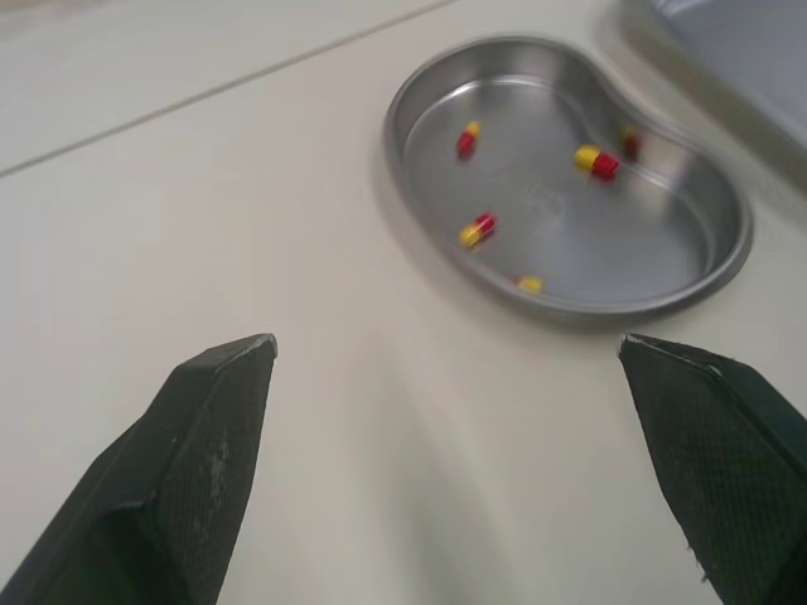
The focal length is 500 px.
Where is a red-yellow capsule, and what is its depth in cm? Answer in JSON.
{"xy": [589, 158], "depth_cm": 23.6}
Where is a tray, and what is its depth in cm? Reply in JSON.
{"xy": [643, 242], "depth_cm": 21.0}
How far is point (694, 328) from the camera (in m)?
0.185
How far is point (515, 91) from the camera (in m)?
0.262
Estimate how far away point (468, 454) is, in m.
0.174
